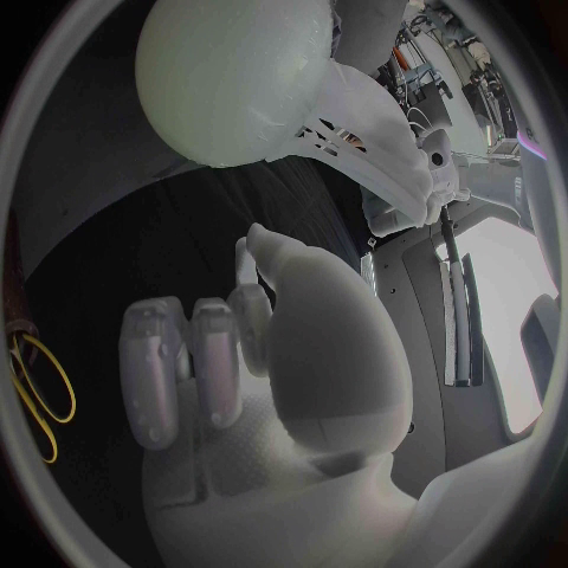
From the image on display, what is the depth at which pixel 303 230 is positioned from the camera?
1.29 metres

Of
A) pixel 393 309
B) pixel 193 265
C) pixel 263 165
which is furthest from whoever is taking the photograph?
pixel 393 309

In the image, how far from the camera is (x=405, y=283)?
68.75 inches

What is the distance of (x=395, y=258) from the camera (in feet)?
7.01

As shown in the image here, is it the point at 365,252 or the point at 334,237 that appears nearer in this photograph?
the point at 334,237

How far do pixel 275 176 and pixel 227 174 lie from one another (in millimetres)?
508

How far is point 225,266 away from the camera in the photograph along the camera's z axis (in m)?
0.65

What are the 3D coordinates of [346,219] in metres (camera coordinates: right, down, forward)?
(1.146, -0.889, 2.520)

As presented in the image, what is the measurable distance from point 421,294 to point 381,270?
0.85 m

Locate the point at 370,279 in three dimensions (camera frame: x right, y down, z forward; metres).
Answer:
(1.444, -0.051, 2.276)

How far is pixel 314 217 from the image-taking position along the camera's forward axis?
1.54 meters

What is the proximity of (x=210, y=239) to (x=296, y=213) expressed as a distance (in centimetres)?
84.2

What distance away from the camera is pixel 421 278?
1560 mm

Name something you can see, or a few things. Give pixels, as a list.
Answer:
- balloon (232,77)

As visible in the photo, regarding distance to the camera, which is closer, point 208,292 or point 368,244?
point 208,292

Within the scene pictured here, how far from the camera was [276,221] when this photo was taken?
1.02m

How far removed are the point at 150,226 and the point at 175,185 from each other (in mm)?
198

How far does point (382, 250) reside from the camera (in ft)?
8.24
